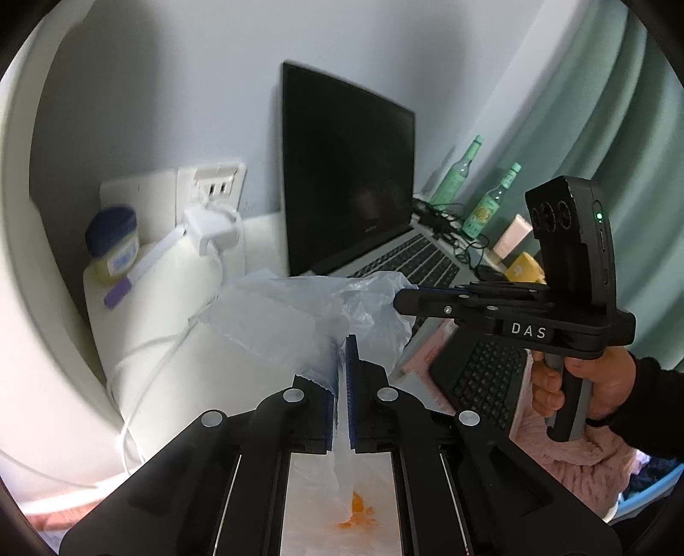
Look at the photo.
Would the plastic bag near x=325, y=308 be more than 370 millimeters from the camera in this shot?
no
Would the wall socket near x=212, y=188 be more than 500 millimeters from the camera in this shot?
no
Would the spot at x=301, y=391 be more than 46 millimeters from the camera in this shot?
yes
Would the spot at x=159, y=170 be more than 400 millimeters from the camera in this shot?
no
